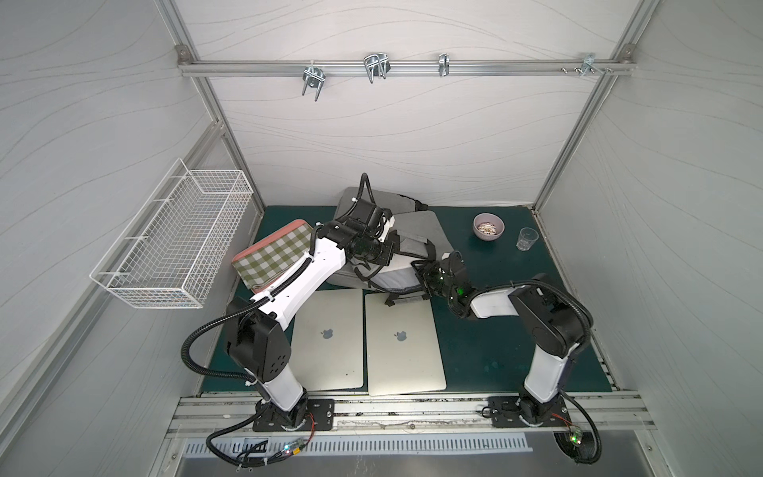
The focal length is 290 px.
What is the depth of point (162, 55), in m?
0.734
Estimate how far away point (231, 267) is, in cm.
103.3
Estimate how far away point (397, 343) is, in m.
0.869
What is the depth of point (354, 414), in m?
0.766
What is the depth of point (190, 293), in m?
0.568
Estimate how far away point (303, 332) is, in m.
0.893
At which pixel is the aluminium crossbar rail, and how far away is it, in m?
(183, 68), 0.783 m
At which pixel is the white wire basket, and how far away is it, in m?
(170, 253), 0.697 m
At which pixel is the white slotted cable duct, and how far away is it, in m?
(355, 446), 0.718 m
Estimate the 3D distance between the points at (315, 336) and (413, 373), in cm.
31.4
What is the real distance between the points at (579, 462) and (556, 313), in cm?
45.6
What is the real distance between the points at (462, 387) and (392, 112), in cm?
84.5
